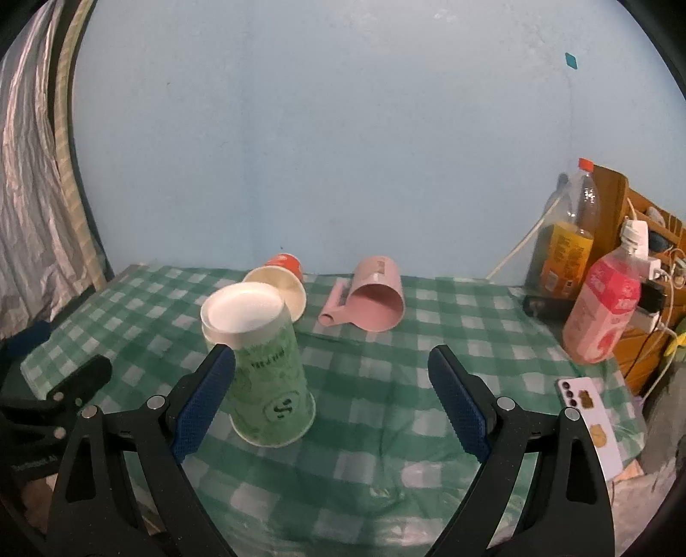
Q1. What is the true 3D distance from the green checked tablecloth seen at (386, 386) to the pink mug seen at (373, 296) (inches)? Return JSON.
A1. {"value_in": 6.0}

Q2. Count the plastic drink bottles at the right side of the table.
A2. two

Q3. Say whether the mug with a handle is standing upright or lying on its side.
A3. lying on its side

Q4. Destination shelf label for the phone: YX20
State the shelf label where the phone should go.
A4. YX20

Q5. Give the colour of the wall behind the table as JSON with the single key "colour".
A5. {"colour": "light blue"}

Q6. Distance of the spot at pixel (205, 480) from the lens (inches)? Return JSON.
A6. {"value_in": 6.2}

Q7. What depth would a depth sensor at the camera report for the green checked tablecloth seen at (386, 386) (inches)? Return JSON.
A7. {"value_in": 10.2}

